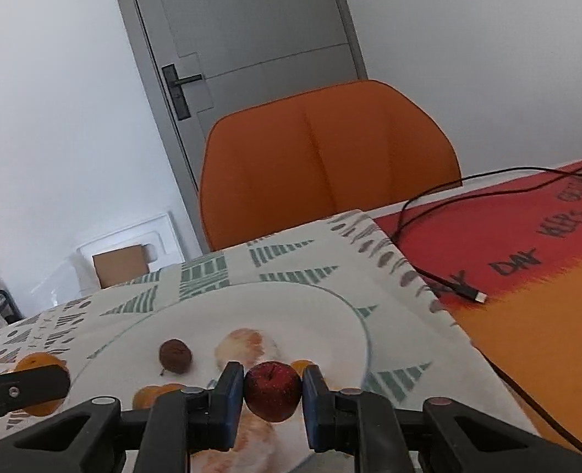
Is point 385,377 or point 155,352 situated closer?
point 385,377

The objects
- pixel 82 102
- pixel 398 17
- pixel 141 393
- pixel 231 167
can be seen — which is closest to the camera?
pixel 141 393

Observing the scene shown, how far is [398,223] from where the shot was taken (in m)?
0.46

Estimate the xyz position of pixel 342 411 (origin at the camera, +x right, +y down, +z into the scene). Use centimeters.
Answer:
(1.3, 4.3, 9.5)

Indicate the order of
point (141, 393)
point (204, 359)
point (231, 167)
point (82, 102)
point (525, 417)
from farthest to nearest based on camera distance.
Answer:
point (82, 102), point (231, 167), point (204, 359), point (141, 393), point (525, 417)

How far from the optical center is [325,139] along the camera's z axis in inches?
30.47

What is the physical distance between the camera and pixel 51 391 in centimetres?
15.2

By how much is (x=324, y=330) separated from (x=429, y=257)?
169 mm

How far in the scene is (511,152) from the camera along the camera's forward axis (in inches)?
34.92

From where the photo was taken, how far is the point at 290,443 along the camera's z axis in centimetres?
19.4

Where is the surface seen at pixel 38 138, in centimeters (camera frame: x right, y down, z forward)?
(-106.9, -44.4, 148.5)

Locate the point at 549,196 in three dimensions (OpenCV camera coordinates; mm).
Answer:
(313, -55, 427)

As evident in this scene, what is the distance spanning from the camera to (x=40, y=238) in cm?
161.0

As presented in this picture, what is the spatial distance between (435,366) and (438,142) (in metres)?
0.57

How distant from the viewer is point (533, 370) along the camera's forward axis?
21.0 centimetres

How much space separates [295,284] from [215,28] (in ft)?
4.95

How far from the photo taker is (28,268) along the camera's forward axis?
1637mm

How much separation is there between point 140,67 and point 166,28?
0.19 m

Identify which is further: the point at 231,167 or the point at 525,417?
the point at 231,167

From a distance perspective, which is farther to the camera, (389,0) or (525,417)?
(389,0)

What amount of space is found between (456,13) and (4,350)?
1155 mm

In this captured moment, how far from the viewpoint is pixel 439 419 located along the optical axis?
7.7cm

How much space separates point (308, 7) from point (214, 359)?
1.62 m
